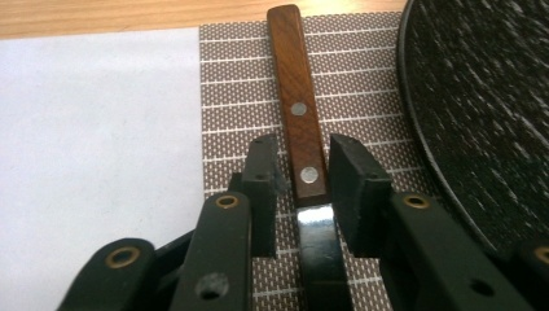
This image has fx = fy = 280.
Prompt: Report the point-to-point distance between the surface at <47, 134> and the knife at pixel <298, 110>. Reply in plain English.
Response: Taking depth into account, the surface at <47, 134> and the knife at pixel <298, 110> are 4.2 in apart.

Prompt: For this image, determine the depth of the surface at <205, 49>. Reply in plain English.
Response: From the viewpoint of this photo, the surface at <205, 49> is 5.3 in away.

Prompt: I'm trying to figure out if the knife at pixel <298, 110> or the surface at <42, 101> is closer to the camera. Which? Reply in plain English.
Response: For the knife at pixel <298, 110> versus the surface at <42, 101>, closer to the camera is the knife at pixel <298, 110>.

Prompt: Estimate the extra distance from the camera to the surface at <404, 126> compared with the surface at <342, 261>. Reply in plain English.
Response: The distance from the camera to the surface at <404, 126> exceeds that to the surface at <342, 261> by 1.5 in.

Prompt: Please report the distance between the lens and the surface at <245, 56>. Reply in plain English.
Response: The photo places the surface at <245, 56> at a depth of 5.3 in.

